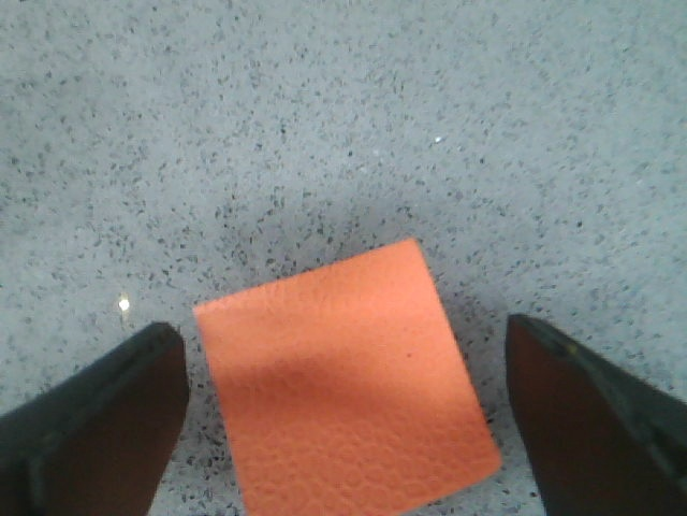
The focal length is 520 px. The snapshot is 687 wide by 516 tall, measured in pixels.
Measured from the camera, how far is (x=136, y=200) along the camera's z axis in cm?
20.1

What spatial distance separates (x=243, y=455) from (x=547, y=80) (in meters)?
0.201

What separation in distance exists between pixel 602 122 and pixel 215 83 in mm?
167

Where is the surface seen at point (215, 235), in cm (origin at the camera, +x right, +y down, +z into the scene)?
(-4.9, 0.1, 19.8)

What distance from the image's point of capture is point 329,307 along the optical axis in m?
0.130

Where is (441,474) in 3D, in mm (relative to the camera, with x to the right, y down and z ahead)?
(22, 54, 118)

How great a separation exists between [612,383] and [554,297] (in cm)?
12.7

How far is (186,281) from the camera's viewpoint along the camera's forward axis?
19.2 centimetres

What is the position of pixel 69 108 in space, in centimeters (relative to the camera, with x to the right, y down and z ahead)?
(-11.0, -5.0, 21.2)

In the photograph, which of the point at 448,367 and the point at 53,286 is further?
the point at 53,286

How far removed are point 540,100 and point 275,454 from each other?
0.186 meters

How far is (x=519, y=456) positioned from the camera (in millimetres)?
179

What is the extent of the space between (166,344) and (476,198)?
14.6 centimetres

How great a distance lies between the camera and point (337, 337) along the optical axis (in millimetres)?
128

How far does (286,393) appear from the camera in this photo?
0.122 metres

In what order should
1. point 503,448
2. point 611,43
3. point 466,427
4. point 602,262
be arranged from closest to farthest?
point 466,427 < point 503,448 < point 602,262 < point 611,43

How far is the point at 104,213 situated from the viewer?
7.80 inches

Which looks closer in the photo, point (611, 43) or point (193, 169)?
point (193, 169)

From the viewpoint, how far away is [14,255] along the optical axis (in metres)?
0.190

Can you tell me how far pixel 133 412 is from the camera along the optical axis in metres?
0.086

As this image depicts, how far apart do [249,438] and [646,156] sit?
0.654 ft

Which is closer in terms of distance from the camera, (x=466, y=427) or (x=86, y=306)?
(x=466, y=427)

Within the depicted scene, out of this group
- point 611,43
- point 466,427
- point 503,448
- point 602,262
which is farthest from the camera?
point 611,43
